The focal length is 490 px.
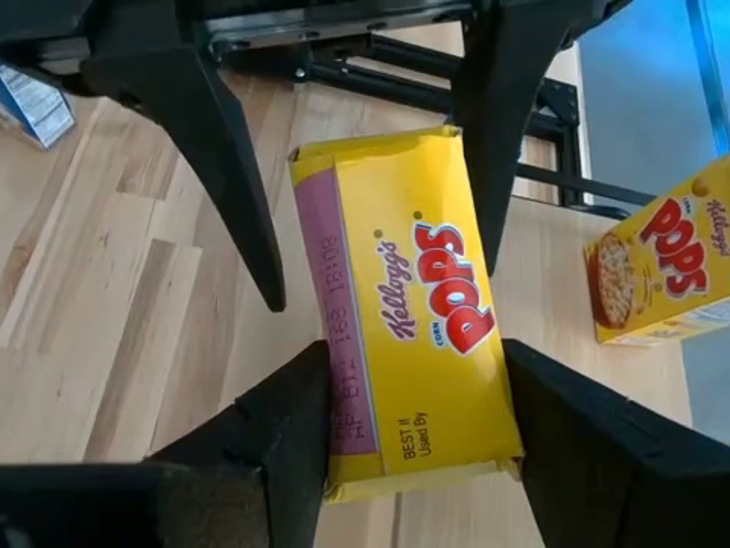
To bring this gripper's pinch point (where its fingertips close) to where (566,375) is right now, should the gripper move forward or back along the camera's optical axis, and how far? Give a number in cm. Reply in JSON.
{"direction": "back", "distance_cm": 2.5}

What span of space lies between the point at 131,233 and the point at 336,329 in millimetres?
404

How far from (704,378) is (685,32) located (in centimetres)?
168.3

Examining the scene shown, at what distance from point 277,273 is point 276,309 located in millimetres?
12

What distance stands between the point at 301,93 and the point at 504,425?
1.677 ft

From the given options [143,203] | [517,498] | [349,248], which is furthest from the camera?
[143,203]

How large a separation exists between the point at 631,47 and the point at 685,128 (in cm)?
44.2

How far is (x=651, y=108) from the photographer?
1989 millimetres

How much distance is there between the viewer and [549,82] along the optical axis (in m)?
0.596

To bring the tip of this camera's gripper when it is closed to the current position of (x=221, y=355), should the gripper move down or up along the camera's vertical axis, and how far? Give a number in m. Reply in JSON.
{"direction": "down", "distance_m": 0.050}

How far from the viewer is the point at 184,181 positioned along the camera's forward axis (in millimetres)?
470

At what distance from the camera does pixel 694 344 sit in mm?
1573

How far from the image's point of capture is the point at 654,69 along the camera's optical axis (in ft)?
6.881

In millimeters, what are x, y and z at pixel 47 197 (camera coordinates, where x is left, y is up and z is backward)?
(279, 68, -436)

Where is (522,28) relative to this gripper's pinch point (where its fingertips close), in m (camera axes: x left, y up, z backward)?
(-0.027, 0.081, -0.014)

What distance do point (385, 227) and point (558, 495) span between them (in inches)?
2.14

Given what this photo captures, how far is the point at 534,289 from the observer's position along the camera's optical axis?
0.331 meters

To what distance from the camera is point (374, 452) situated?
0.085 metres

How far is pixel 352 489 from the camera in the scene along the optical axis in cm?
8.9

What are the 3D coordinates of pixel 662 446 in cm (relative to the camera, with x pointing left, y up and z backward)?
(-3.7, -2.1, -6.0)

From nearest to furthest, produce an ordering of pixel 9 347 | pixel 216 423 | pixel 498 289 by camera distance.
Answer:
pixel 216 423 < pixel 498 289 < pixel 9 347

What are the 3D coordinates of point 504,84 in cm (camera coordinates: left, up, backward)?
(-3.8, 5.1, -13.2)

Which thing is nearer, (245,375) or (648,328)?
(648,328)

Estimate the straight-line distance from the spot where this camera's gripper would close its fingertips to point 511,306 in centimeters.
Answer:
23.0

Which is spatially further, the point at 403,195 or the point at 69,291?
the point at 69,291

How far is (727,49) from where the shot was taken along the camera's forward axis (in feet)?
7.456

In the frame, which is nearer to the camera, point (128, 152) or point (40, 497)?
point (40, 497)
